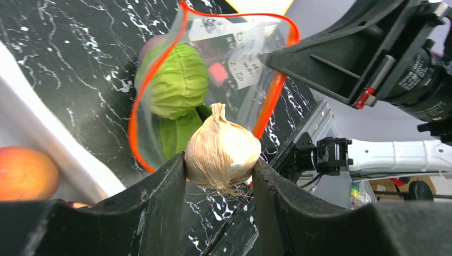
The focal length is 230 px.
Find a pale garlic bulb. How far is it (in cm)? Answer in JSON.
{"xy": [223, 146], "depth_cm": 12.2}
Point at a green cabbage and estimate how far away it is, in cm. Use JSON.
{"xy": [179, 82], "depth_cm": 26.6}
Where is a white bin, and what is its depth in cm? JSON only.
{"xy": [80, 168], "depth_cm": 20.1}
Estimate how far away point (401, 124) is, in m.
0.71
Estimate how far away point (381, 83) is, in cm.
19.7
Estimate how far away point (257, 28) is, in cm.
20.1
